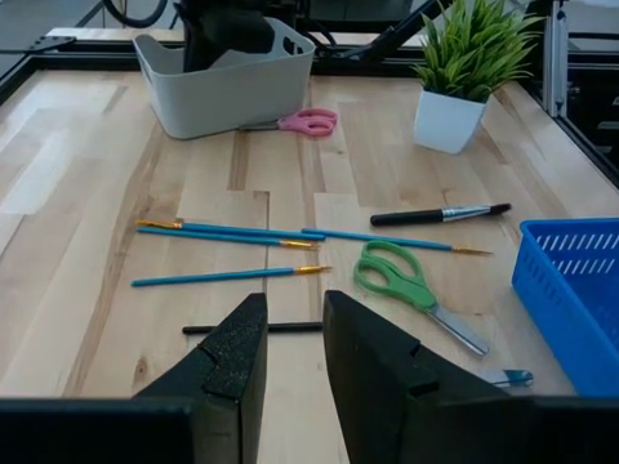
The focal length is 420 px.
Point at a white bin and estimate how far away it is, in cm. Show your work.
Location: (246, 90)
Edges: (151, 88), (309, 67)
Span in the image = √((309 - 151)² + (88 - 67)²) = 159 px
Physical span ≈ 18.2 cm
Distance from the camera = focal length · physical span / span in the image = 420 · 18.2 / 159 = 48.1 cm
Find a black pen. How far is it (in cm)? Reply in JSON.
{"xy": [444, 214], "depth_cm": 38.9}
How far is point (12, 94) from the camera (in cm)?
57.3
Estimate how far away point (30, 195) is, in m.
0.42
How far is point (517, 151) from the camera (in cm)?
48.5
